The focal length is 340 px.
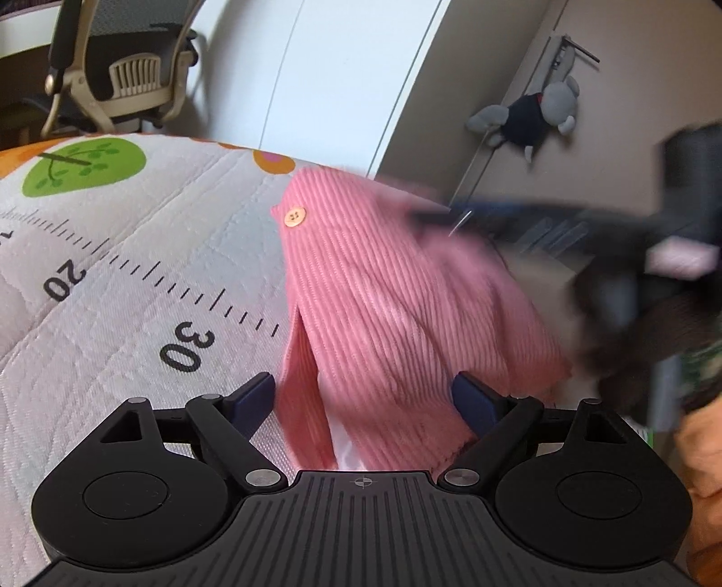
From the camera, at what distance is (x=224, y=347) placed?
0.165 m

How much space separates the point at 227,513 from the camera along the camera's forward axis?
5.0 cm

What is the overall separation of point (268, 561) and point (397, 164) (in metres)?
0.770

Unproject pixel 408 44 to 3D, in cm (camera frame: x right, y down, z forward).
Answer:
(9.1, -49.2, 51.9)

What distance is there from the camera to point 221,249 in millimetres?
215

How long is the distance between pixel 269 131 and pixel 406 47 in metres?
0.463

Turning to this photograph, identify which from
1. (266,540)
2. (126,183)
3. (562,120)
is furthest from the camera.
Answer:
(562,120)

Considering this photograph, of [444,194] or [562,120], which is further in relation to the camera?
[444,194]

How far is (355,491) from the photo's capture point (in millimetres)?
59

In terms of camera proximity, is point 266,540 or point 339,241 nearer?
point 266,540

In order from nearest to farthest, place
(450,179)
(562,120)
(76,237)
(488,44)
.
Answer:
(76,237) < (488,44) < (562,120) < (450,179)

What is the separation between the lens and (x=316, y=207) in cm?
16.6

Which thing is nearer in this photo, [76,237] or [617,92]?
[76,237]

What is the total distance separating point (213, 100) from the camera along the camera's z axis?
92.5 cm

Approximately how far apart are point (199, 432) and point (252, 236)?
0.183 metres

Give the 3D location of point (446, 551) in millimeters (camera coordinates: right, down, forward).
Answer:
(14, 42, 42)

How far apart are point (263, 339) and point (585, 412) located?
0.509 ft

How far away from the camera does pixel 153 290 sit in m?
0.172

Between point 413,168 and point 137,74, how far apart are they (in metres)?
0.831

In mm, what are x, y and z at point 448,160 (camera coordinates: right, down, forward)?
(257, -404, 923)

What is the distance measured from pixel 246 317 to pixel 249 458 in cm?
12.6

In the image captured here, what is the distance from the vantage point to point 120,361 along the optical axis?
0.439ft

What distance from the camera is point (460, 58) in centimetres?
59.1
